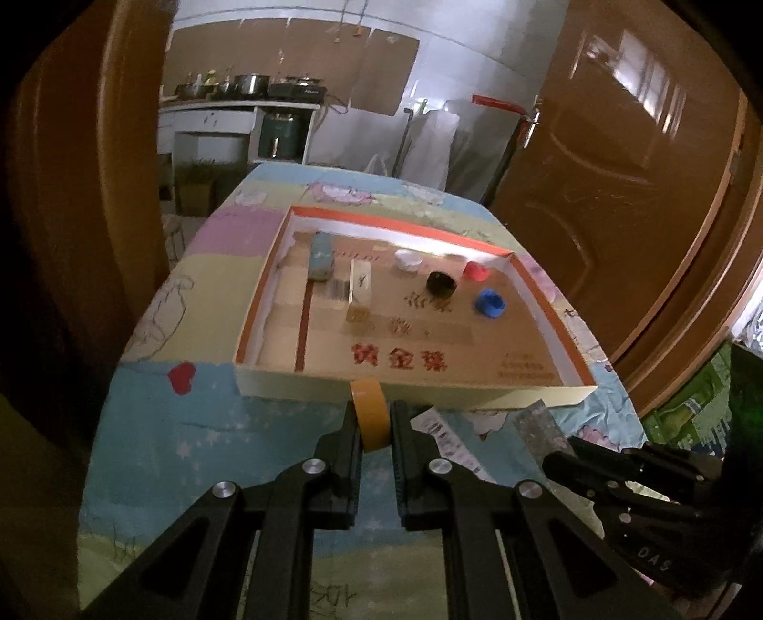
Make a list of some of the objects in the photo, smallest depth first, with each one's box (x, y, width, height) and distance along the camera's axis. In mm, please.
white barcode packet: [411, 408, 85, 75], 182 mm
blue eraser: [308, 232, 26, 49], 257 mm
black bottle cap: [426, 271, 31, 28], 281 mm
blue eraser: [475, 289, 31, 29], 289 mm
white bottle cap: [394, 249, 29, 23], 306 mm
red bottle cap: [463, 261, 27, 21], 337 mm

